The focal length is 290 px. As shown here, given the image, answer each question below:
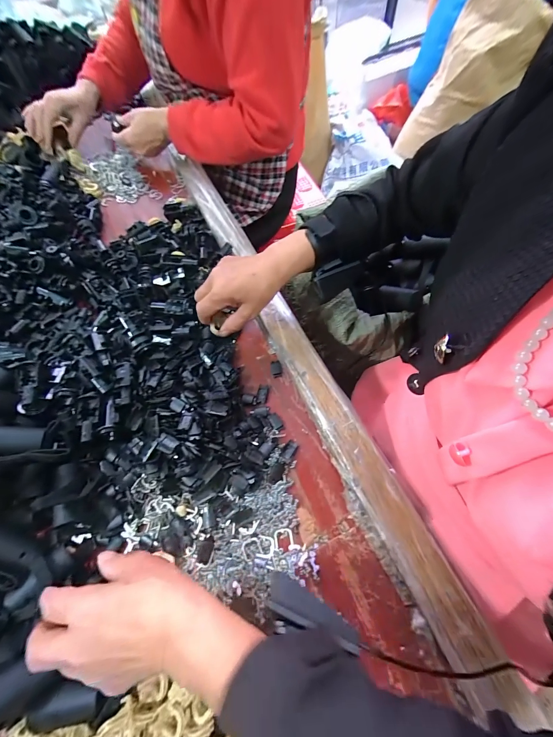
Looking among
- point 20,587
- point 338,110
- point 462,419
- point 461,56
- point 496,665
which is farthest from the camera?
point 338,110

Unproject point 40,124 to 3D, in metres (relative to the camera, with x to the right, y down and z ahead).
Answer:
(-0.464, -0.480, 0.578)

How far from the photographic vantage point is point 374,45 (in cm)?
138.3

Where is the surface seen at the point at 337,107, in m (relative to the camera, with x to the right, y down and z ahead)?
(0.270, -1.162, 1.309)

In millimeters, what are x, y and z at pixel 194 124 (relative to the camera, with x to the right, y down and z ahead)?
(-136, -409, 492)

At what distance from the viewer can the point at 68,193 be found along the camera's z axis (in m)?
0.548

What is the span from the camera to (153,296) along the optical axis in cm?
41.2

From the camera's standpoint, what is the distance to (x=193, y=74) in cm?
47.4

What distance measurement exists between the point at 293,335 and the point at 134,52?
768 mm

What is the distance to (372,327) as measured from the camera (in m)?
0.424

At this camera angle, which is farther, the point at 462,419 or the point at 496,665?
the point at 496,665

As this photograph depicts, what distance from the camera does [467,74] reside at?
96.2cm

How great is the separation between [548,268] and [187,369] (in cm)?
34.1

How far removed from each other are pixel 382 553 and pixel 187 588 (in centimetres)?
19.2

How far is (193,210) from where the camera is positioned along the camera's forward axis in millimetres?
527

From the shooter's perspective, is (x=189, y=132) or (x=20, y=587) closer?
(x=20, y=587)

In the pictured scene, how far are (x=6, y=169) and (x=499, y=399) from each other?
0.805 metres

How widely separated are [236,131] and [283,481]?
0.540 metres

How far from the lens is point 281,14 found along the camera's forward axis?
0.429 m

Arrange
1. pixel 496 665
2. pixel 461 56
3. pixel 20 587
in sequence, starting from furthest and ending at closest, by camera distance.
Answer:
pixel 461 56 > pixel 20 587 > pixel 496 665

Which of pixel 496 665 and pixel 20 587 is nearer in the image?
pixel 496 665

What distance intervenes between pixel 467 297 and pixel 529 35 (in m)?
1.323

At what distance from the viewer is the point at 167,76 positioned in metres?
0.492
